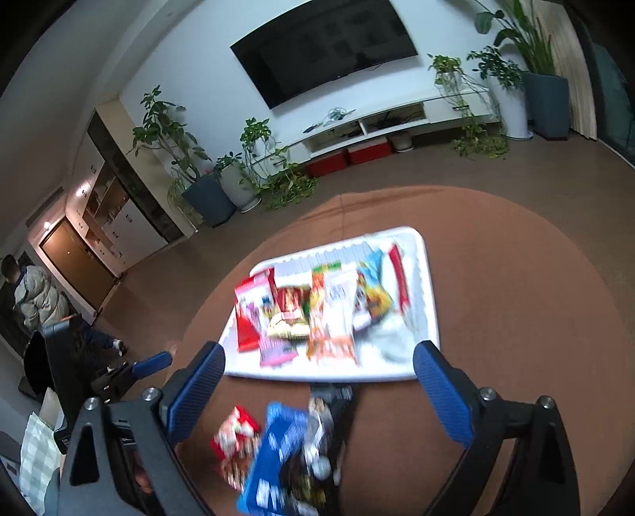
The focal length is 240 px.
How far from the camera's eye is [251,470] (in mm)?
159

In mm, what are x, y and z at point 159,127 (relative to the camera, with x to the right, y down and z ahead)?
(-1468, -1367, 1598)

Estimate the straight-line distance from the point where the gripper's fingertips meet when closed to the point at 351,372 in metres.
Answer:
0.090

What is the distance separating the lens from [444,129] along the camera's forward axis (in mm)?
1462

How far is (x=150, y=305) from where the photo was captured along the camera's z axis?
6.342 ft

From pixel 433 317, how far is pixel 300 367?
13.6cm

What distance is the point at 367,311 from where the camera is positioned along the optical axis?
220 mm

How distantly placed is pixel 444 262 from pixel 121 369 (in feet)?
1.301

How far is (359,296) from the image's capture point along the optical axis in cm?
23.3

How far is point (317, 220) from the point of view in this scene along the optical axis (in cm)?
46.4

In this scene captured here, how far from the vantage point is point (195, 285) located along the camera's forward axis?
5.533 ft

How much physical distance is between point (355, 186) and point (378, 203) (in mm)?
1208

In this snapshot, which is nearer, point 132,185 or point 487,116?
point 487,116

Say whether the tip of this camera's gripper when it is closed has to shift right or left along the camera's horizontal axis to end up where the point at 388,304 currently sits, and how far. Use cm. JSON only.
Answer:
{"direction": "right", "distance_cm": 6.2}

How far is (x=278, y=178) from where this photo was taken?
1882mm

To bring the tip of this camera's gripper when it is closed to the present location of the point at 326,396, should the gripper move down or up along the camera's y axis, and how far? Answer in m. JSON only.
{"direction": "down", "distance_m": 0.070}

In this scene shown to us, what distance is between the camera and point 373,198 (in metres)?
0.426

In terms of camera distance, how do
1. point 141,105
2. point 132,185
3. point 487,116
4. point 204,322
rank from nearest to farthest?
point 204,322 → point 487,116 → point 141,105 → point 132,185

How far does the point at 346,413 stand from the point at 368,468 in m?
0.057

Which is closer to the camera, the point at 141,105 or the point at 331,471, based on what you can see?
the point at 331,471

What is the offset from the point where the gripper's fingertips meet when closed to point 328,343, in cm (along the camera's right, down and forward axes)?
(0.9, 3.2, 10.8)

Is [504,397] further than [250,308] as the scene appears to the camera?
No

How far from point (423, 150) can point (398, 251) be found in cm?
169.2

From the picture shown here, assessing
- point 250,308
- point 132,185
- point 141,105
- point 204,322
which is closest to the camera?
point 250,308

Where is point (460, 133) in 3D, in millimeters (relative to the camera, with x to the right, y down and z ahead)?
(1078, -1060, 1368)

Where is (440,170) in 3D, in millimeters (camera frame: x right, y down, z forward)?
(744, -630, 1240)

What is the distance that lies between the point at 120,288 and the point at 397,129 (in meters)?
4.378
